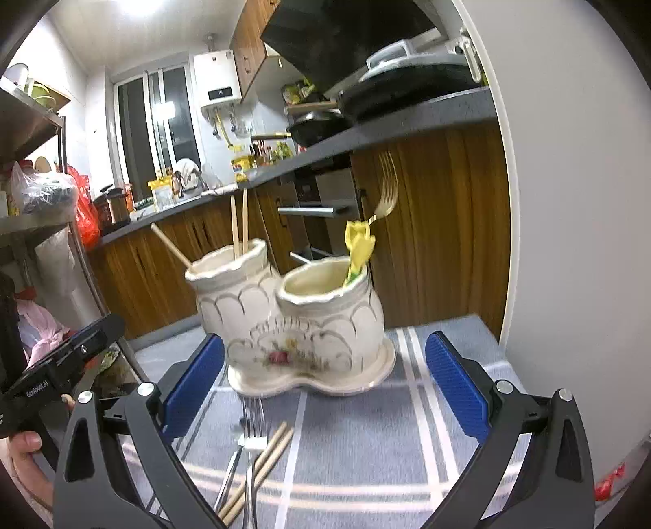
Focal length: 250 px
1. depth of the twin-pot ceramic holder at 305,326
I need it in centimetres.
19.1 centimetres
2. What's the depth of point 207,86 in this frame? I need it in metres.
1.452 metres
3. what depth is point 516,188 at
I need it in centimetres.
18.0 centimetres
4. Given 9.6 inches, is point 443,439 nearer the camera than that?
Yes
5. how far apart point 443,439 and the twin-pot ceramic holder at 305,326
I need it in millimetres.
151 millimetres
